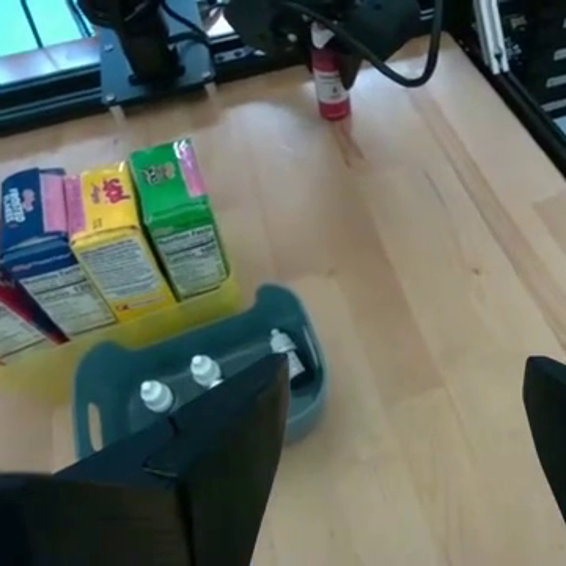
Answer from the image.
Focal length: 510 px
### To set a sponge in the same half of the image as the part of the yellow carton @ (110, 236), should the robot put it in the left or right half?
left

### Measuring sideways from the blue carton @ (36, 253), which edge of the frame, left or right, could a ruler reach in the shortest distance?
left

